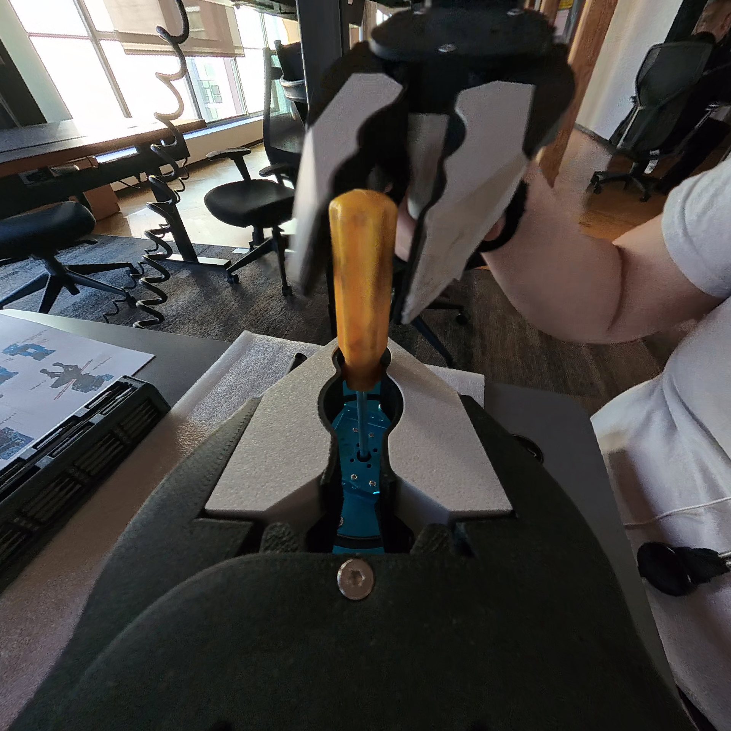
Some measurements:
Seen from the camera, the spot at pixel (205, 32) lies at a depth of 3947 mm.
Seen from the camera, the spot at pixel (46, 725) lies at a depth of 40 mm.
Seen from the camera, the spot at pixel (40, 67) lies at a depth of 2608 mm.
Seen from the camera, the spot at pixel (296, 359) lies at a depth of 324 mm.
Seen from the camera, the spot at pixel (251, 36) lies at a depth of 4655 mm.
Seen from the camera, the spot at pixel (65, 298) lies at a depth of 1779 mm.
